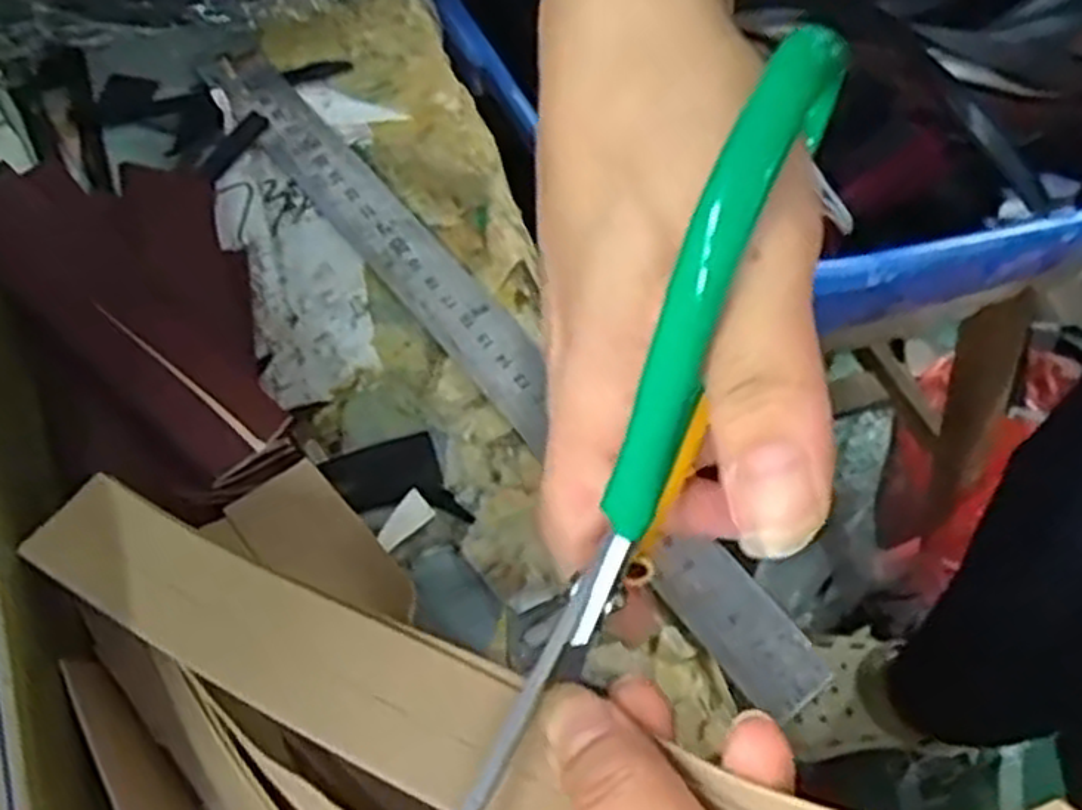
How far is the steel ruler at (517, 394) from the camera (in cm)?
33.0
